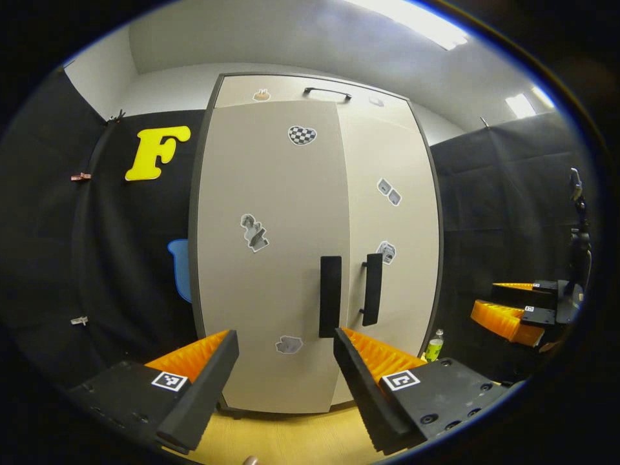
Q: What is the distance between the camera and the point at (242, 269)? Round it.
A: I'd say 0.30 meters.
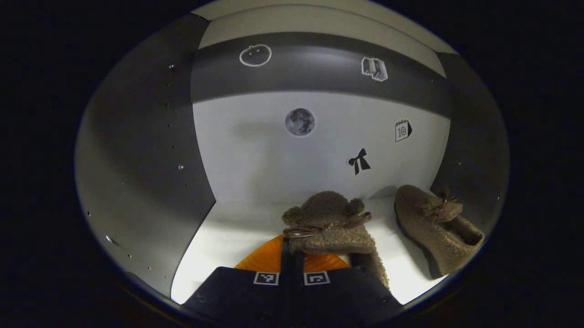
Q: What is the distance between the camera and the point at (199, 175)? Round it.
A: I'd say 0.20 meters.
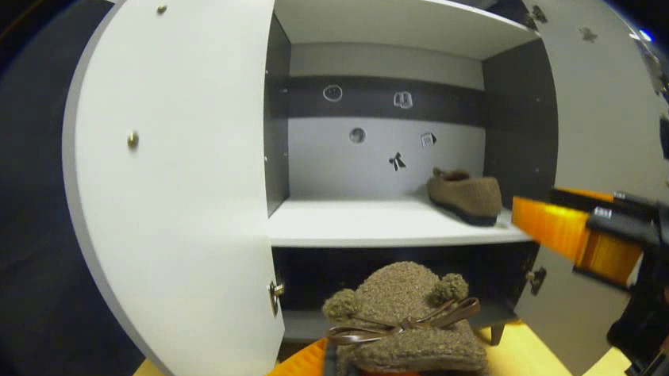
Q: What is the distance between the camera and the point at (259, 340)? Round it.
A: I'd say 0.24 meters.
